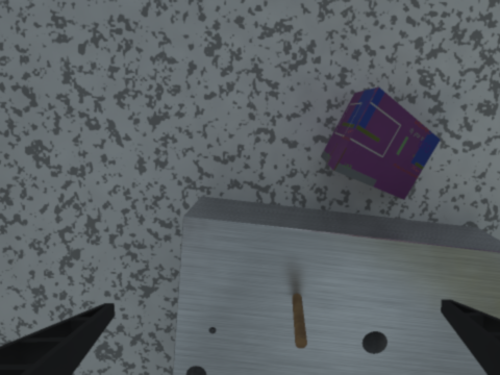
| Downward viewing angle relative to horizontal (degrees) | 77 degrees |
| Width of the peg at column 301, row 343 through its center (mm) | 5 mm |
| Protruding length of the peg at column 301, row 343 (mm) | 39 mm |
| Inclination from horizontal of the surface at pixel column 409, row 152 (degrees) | 42 degrees |
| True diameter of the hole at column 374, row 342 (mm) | 14 mm |
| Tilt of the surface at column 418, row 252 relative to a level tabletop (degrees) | 0 degrees |
